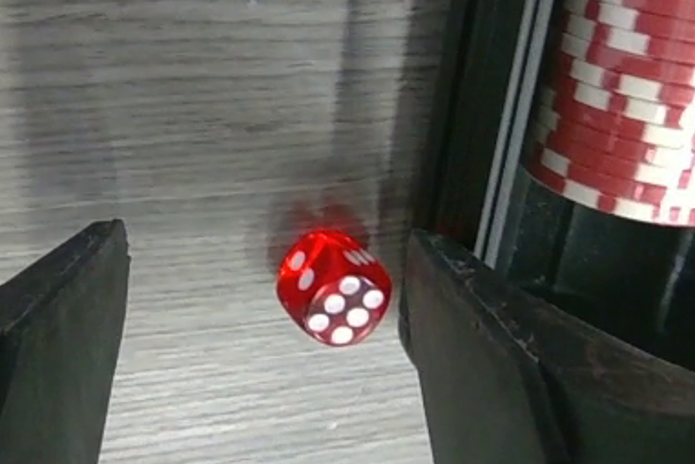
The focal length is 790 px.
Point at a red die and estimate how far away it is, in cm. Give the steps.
Position in the image: (332, 280)
Edge pixels: (290, 252), (375, 324)
Size in the image = sqrt((375 - 290)^2 + (324 - 252)^2) = 111 px
Real size ≈ 2.3 cm
Distance = focal length * real size / size in the image = 790 * 2.3 / 111 = 16.4 cm
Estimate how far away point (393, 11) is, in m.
0.15
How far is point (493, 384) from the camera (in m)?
0.09
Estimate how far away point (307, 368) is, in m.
0.18
